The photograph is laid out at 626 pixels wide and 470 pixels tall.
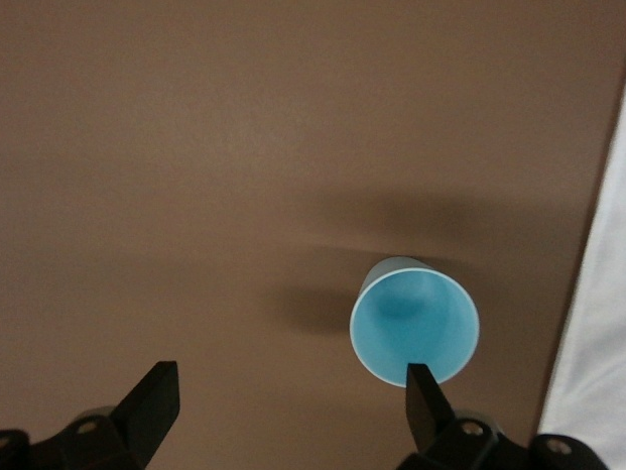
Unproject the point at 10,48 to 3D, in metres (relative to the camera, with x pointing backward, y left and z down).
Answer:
(-0.316, 0.243, -0.149)

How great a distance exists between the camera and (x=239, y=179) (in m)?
0.314

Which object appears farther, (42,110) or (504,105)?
(42,110)

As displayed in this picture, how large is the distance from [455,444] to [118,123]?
0.326m

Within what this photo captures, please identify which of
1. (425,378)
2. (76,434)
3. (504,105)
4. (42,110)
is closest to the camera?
(76,434)

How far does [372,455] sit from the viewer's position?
0.340 m

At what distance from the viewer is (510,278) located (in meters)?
0.306

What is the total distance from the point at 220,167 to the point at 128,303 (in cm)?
14.4

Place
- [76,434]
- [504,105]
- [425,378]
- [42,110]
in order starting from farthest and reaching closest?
[42,110]
[504,105]
[425,378]
[76,434]

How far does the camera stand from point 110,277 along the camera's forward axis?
338mm

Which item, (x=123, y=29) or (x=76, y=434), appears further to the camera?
(x=123, y=29)

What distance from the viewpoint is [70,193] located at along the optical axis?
329mm

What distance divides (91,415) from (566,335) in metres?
0.332

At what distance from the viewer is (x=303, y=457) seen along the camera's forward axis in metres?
0.347

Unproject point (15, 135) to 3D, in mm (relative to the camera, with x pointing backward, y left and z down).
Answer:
(-326, 248, -83)

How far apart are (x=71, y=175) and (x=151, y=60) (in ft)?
0.387

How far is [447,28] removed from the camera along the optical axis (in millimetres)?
283

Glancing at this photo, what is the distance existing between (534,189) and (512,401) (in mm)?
176

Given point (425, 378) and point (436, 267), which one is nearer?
point (425, 378)

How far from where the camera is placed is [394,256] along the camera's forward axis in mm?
313

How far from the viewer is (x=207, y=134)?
12.26 inches

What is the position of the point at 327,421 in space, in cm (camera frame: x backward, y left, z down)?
(-33.9, -1.2, 16.3)

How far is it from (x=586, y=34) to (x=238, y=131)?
262 millimetres
